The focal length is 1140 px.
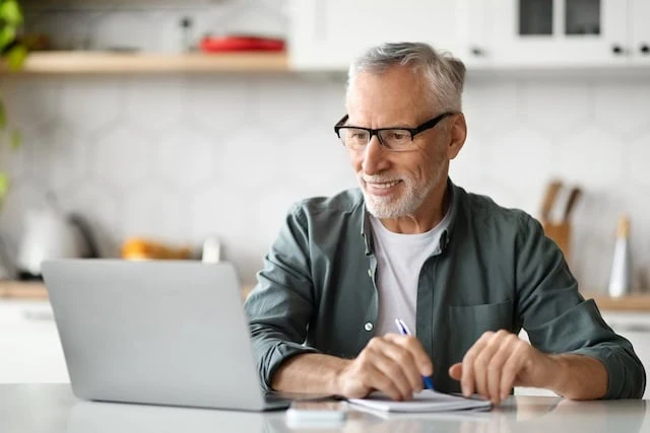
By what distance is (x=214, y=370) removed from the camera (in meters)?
1.62

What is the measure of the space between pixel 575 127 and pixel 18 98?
1978 millimetres

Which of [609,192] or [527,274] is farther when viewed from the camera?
[609,192]

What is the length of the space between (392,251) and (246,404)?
766 millimetres

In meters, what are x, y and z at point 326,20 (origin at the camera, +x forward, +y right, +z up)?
(3.60, 0.00, 0.62)

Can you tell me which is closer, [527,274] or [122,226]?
[527,274]

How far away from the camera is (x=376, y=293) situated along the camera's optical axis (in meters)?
2.27

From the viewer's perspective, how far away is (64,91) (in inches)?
162

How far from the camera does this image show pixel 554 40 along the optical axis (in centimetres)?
347

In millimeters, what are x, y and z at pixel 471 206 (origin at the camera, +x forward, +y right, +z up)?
(2389, 306, 21)

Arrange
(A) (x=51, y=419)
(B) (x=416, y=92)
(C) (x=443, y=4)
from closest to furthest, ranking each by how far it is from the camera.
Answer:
(A) (x=51, y=419) → (B) (x=416, y=92) → (C) (x=443, y=4)

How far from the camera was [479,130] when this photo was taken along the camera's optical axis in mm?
3863

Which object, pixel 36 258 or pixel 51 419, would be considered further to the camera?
pixel 36 258

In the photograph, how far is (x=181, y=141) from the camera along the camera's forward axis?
4070 mm

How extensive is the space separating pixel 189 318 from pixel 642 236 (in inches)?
97.9

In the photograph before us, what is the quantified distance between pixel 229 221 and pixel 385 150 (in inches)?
73.9

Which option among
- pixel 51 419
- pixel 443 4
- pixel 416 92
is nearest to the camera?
pixel 51 419

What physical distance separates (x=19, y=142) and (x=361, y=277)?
222cm

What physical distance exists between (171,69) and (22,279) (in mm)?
890

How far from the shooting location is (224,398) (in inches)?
64.3

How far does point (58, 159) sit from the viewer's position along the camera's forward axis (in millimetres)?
4137

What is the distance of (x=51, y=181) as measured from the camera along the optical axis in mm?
4137

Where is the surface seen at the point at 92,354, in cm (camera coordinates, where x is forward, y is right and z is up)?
(170, -35, -21)
